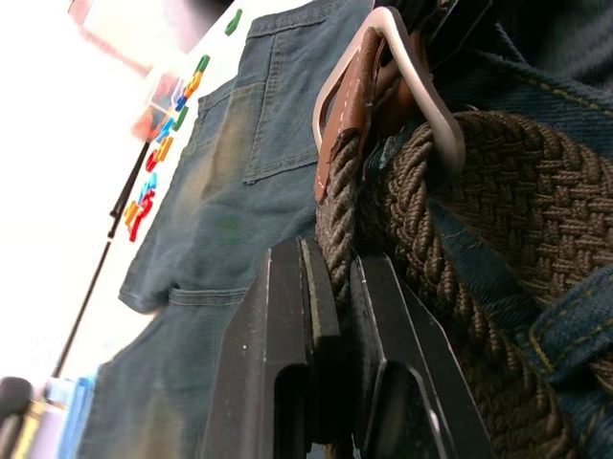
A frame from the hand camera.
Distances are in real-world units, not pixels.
What's the spatial distance between the spot at pixel <526, 394> and the spot at pixel <338, 359>? Answer: approx. 4.2 cm
Tell me how far into the scene the spot at pixel <338, 359> sits, measured from the camera. Answer: approx. 6.3 cm
From this vantage point, how far off is the spot at pixel <196, 154>? Answer: approx. 45.3 cm
How far is the spot at pixel <526, 394> from where the picture was taken? Answer: approx. 7.4 cm
In this picture, how far from the camera is the spot at pixel <172, 223>? Answer: approx. 41.5 cm
In this image, is the spot at pixel <588, 318> over 4 cm away from the camera? Answer: yes
Camera distance of the spot at pixel <405, 168>? Answer: approx. 8.6 cm
Depth to the spot at pixel <275, 265>, please. Answer: approx. 7.2 cm
